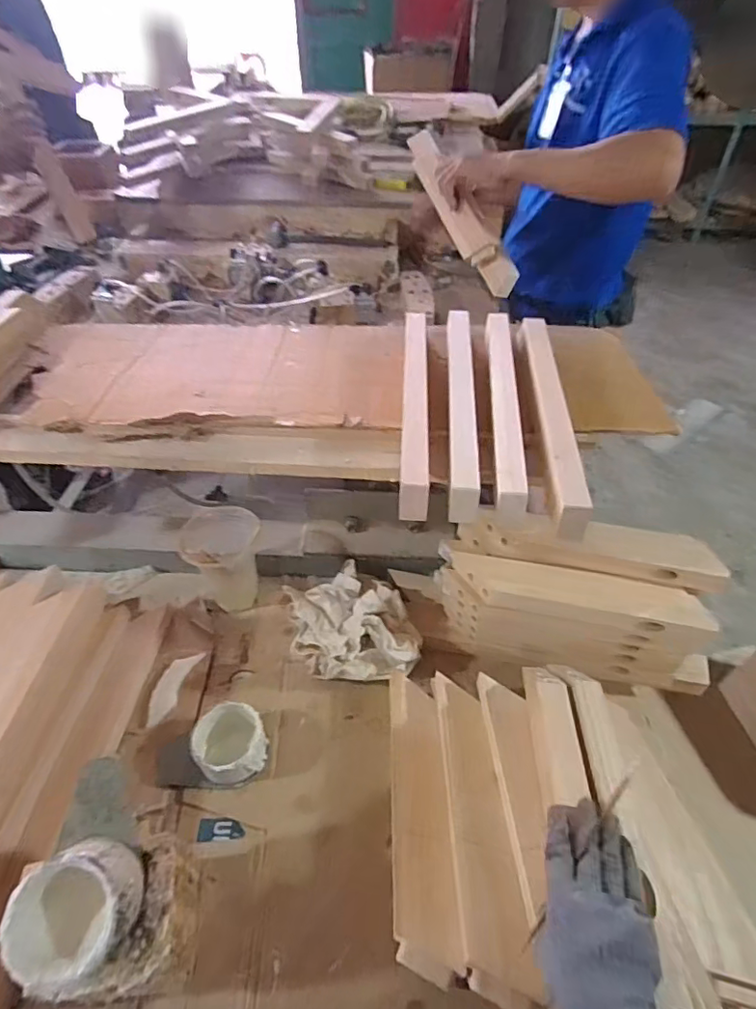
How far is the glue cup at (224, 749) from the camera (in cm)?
66.3
